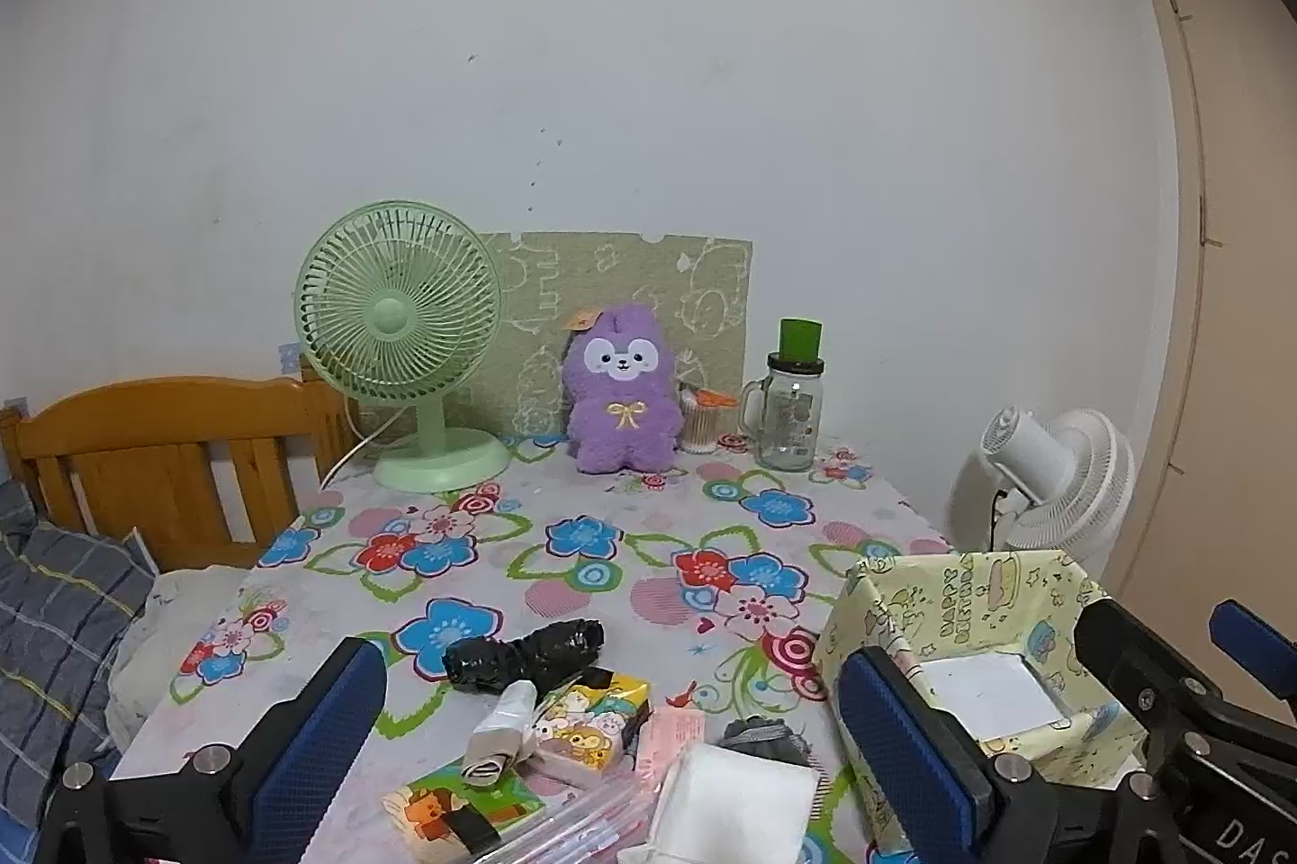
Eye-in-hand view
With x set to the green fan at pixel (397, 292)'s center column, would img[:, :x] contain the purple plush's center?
no
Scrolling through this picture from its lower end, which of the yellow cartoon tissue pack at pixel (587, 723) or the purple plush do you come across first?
the yellow cartoon tissue pack
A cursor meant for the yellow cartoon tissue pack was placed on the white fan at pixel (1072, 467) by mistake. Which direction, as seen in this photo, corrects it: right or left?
left
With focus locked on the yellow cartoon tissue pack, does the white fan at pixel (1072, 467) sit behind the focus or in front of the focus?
behind the focus
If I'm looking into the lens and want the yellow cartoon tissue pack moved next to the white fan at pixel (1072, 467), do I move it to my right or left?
left
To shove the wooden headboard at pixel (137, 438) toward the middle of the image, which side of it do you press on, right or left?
left
